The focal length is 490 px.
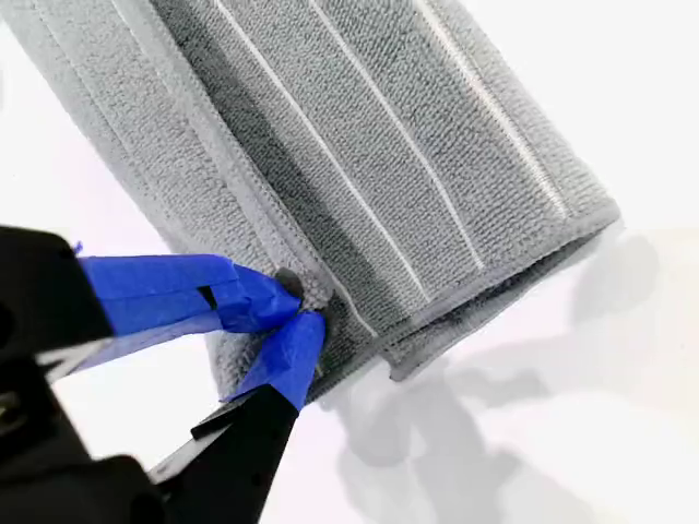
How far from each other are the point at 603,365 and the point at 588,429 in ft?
0.062

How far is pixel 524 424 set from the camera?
14.2 centimetres

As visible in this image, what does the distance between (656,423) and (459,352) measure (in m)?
0.052

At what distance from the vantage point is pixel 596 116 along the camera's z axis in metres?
0.121

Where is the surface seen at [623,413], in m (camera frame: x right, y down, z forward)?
(0.071, 0.040, 0.130)

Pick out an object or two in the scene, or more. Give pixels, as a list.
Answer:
- towel (371,143)

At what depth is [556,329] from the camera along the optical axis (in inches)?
5.27

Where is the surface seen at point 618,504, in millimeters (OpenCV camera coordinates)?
(72, 66, 134)

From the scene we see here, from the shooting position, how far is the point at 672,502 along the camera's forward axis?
0.419ft

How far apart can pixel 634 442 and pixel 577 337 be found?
3.1 centimetres

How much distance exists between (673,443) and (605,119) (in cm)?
8.4

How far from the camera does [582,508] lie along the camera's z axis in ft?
0.452

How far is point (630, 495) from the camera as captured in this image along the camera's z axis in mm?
132

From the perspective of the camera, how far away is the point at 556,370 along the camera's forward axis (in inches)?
5.34

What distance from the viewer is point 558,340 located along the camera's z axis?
13.4 centimetres
